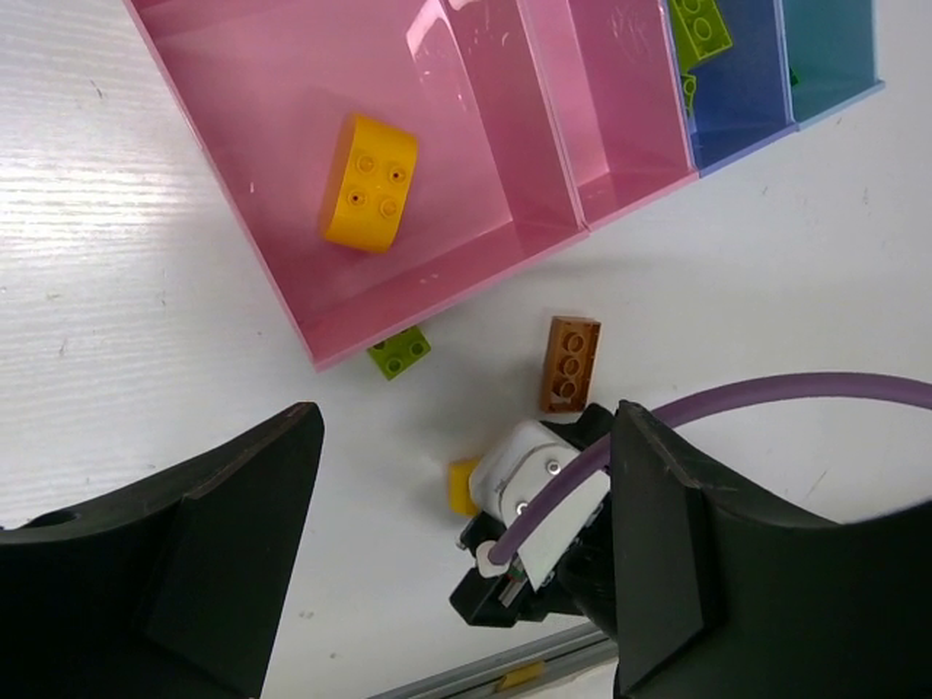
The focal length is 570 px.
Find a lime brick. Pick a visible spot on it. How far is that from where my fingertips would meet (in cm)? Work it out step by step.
Where the fingertips would meet: at (442, 419), depth ~ 14.9 cm
Lime brick: at (401, 351), depth ~ 32.1 cm
Forward = object depth - fingertip depth = 32.1 - 14.9 = 17.2 cm
Right of the fingertips ~ -3.0 cm
Down from the fingertips ~ -1.8 cm
Total distance = sqrt(forward**2 + right**2 + down**2) = sqrt(17.2**2 + (-3.0)**2 + (-1.8)**2) = 17.6 cm
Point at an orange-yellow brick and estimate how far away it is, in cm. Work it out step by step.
Position in the image: (372, 181)
Edge pixels: (351, 248), (386, 123)
Size in pixels = sqrt((386 - 351)**2 + (248 - 123)**2) = 130 px
Physical size ~ 6.1 cm
Depth = focal length * physical size / size in pixels = 570 * 6.1 / 130 = 26.7 cm
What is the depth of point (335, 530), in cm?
35.4
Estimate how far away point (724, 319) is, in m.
0.439
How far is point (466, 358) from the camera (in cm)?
36.0
